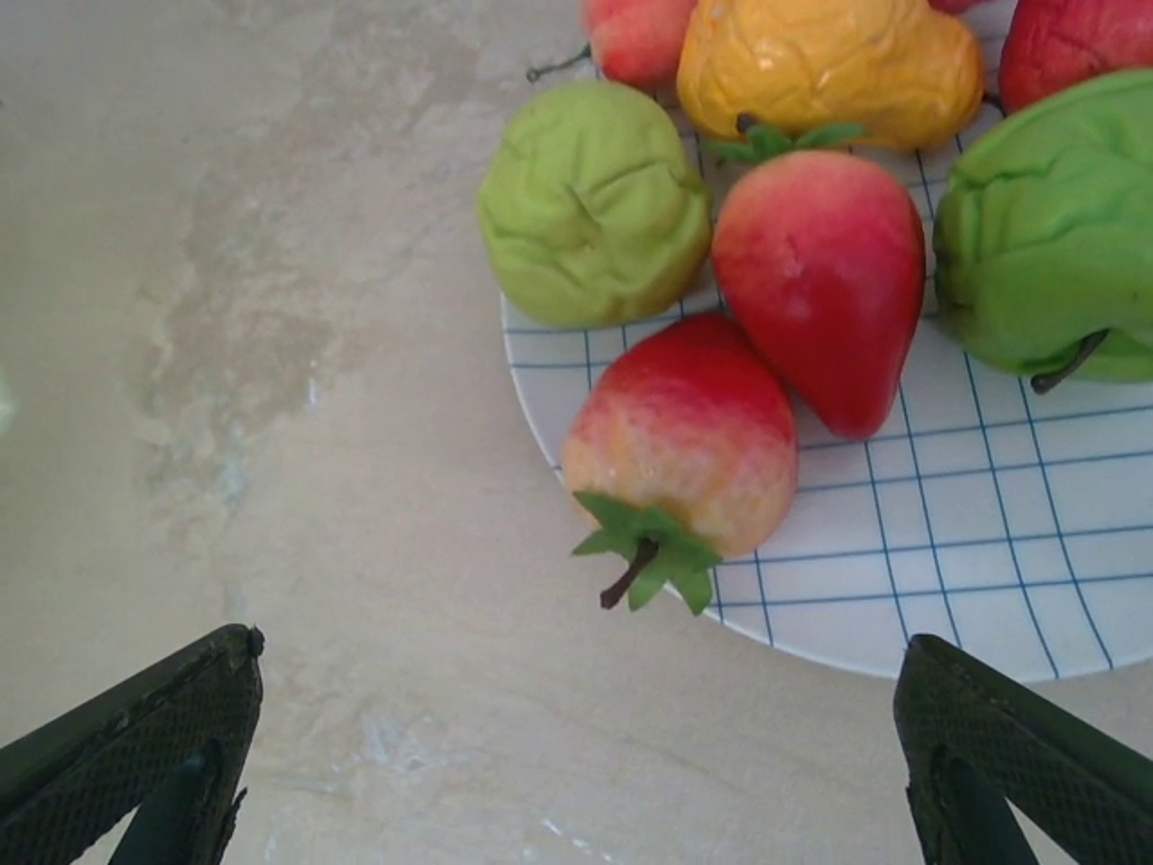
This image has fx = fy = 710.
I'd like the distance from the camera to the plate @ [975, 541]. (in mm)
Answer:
193 mm
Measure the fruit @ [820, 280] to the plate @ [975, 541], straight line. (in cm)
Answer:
8.7 cm
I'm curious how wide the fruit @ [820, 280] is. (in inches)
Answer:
2.1 in
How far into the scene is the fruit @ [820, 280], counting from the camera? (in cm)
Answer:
16.8 cm
